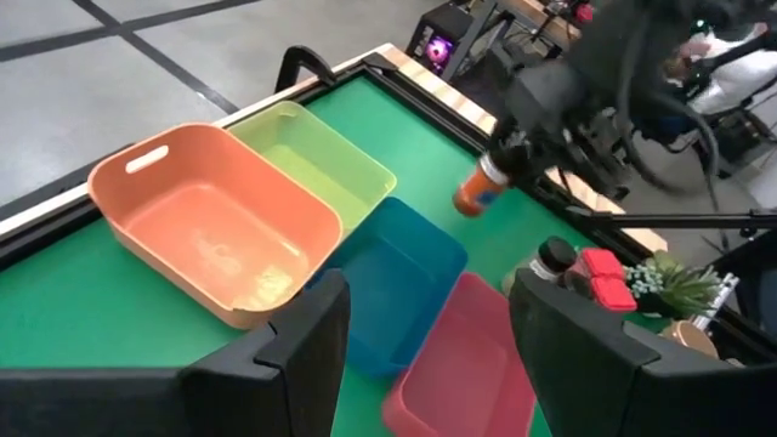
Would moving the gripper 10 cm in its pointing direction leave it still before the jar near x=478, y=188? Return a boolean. true
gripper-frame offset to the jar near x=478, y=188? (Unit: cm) It's 8.8 cm right, 6.1 cm down and 34.0 cm forward.
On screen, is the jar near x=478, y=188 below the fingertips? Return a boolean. False.
